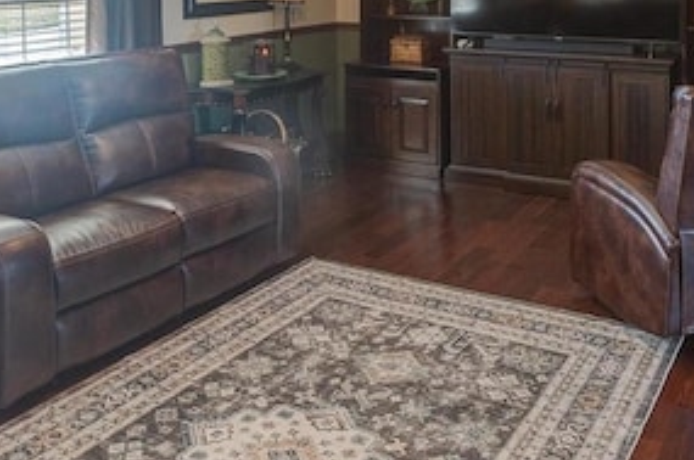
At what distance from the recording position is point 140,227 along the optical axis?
366 centimetres

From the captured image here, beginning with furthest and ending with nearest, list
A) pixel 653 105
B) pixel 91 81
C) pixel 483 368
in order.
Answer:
pixel 653 105 → pixel 91 81 → pixel 483 368

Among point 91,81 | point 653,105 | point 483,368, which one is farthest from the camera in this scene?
point 653,105

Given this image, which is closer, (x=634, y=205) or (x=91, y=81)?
(x=634, y=205)

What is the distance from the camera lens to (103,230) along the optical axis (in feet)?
11.7

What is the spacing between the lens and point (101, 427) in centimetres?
308

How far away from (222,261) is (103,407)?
1038 millimetres

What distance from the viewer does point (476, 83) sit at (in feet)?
19.7

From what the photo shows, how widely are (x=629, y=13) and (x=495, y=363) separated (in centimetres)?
299

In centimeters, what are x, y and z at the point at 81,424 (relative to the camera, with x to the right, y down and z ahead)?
(-84, 61, 310)

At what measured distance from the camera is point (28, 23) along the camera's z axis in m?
4.75

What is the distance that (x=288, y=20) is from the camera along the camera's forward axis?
6.38 meters

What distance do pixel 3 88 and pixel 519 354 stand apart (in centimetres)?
236

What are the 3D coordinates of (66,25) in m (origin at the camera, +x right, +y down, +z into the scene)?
(-1.48, -1.10, 4.97)

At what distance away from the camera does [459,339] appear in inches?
143

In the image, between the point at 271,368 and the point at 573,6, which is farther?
the point at 573,6

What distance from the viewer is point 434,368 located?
339cm

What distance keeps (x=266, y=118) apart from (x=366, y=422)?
329 centimetres

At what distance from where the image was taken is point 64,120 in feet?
13.5

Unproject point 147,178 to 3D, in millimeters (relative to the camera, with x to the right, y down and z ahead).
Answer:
(-908, -242, 4325)

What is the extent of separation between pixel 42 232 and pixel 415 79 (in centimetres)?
352

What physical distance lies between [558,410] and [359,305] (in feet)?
3.91
